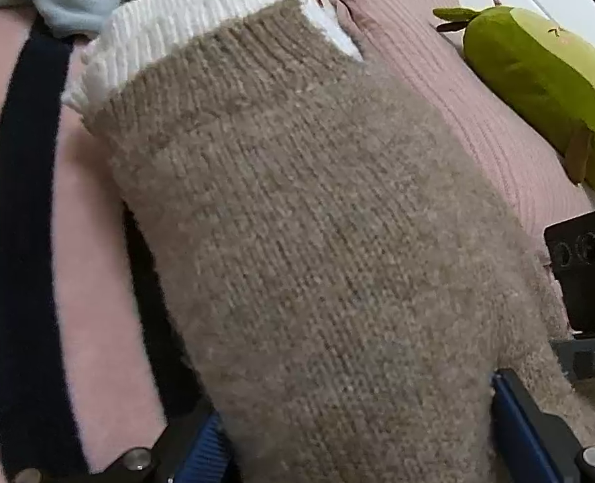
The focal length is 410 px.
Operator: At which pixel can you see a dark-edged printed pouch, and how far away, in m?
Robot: No dark-edged printed pouch in this image.
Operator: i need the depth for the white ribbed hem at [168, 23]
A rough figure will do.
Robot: About 0.13 m.
